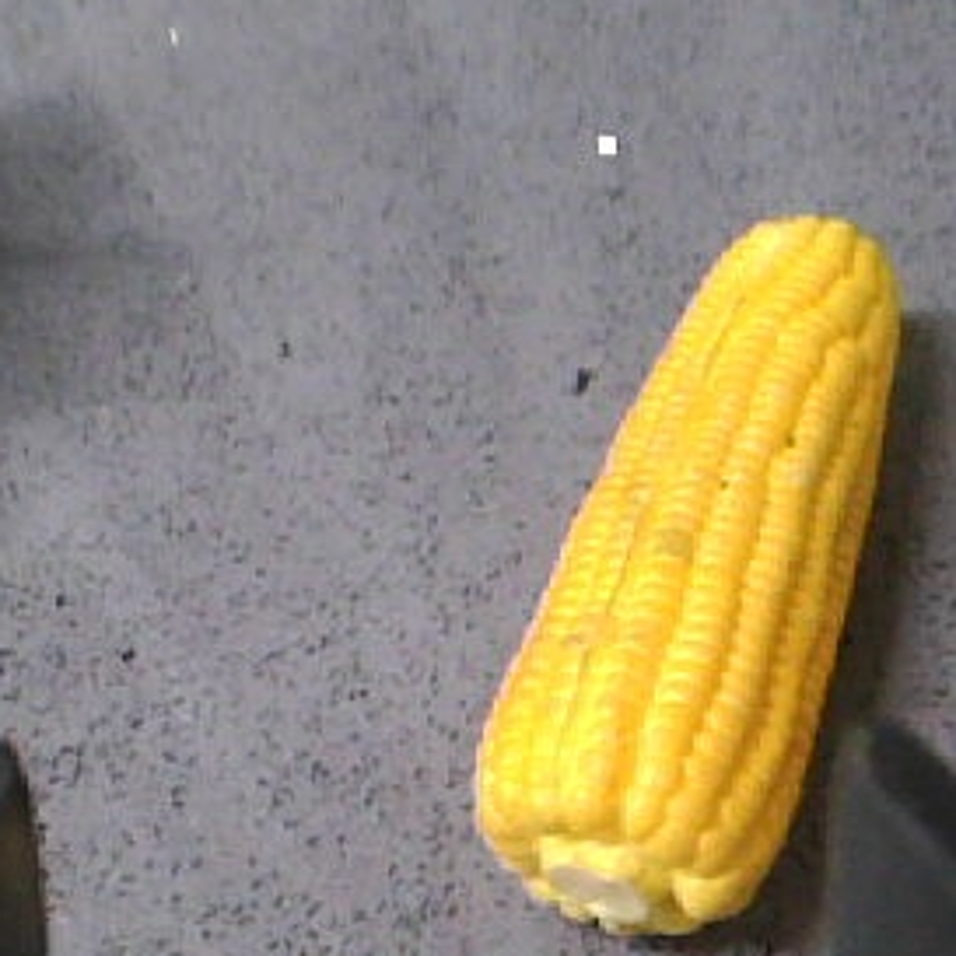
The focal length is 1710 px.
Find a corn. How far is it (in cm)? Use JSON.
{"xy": [646, 744], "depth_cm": 26.3}
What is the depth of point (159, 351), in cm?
44.5
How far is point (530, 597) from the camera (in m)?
0.35
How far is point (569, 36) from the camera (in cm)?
51.2
